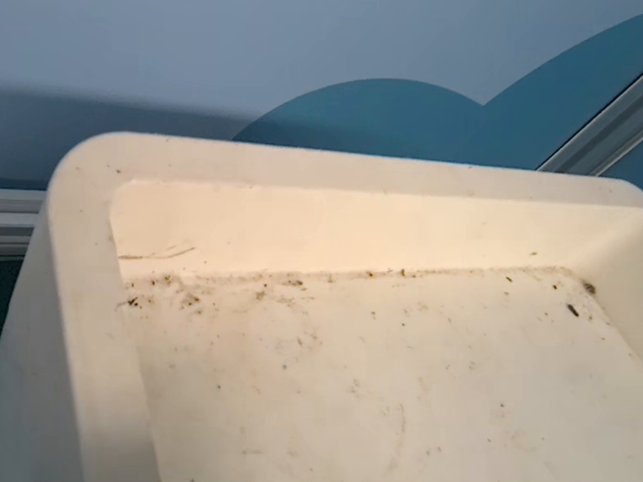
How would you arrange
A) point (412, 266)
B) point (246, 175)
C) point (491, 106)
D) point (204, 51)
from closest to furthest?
point (246, 175)
point (412, 266)
point (204, 51)
point (491, 106)

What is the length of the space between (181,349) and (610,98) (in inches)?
22.69

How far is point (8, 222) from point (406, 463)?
0.28 metres

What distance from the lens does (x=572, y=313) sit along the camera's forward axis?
0.860 ft

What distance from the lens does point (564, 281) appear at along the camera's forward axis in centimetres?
27.1

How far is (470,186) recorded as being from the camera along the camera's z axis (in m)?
0.21

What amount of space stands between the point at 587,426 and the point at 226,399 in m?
0.14

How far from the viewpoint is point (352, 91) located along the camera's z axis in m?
0.45

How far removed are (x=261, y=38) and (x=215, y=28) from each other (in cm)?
3.5

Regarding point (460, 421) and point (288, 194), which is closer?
point (288, 194)

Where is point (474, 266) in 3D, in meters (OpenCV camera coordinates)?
(0.054, 0.010, 0.242)

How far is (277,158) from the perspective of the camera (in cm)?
16.5

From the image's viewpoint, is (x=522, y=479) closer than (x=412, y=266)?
Yes

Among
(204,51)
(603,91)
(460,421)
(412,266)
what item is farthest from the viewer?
(603,91)

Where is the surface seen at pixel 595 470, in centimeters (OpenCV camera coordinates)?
(8.5, 7.1, 22.0)

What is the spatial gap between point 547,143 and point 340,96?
0.29 metres

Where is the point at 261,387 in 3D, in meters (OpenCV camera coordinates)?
(-0.019, 0.040, 0.166)

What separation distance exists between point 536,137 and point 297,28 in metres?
0.34

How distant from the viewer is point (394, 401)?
189 millimetres

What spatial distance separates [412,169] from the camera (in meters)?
0.20

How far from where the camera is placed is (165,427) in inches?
5.70

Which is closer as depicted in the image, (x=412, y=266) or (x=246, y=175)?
(x=246, y=175)

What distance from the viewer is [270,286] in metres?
0.19
